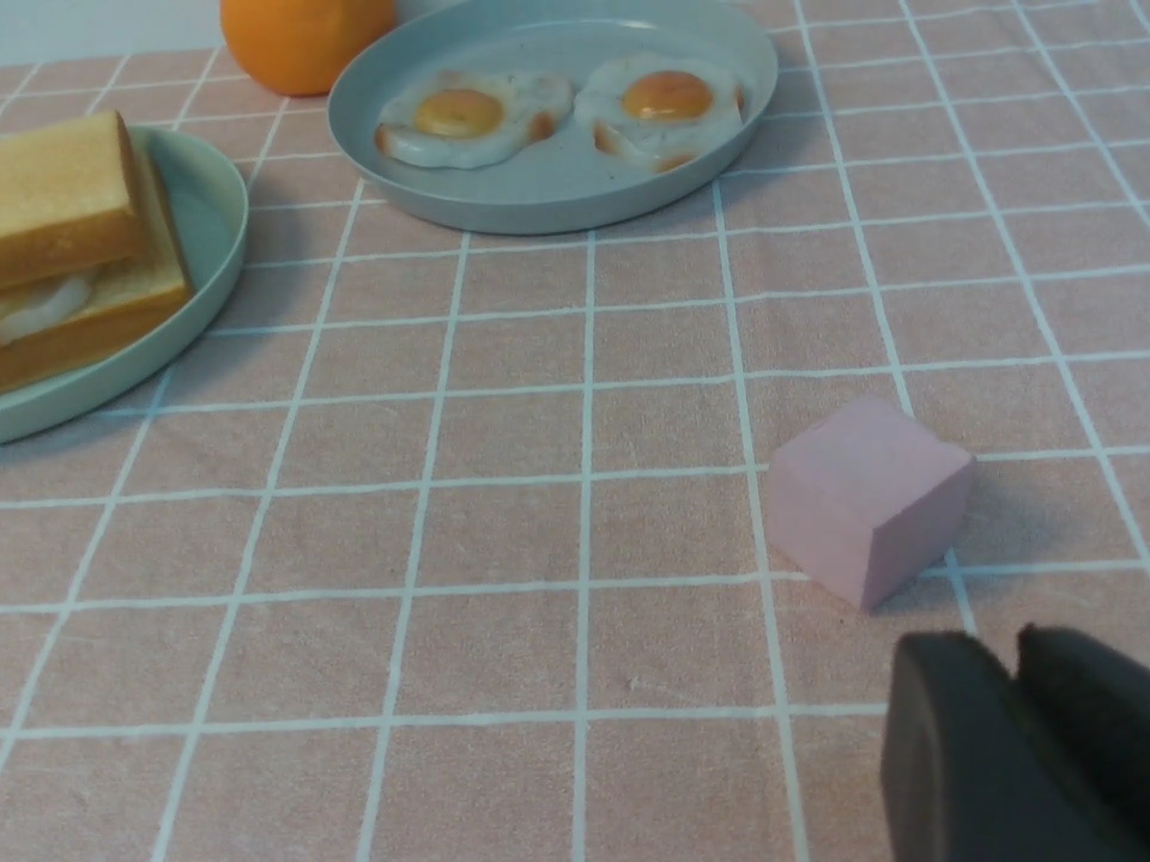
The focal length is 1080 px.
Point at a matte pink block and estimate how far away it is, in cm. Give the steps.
Position in the image: (867, 477)
Edges: (781, 447), (944, 550)
Apparent span = sqrt((944 - 781)^2 + (550 - 447)^2) = 193 px
Physical span: about 5.1 cm
Depth = focal length * physical span / apparent span = 1080 * 5.1 / 193 = 28.5 cm
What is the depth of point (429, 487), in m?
0.326
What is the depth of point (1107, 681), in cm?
9.5
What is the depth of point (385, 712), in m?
0.272
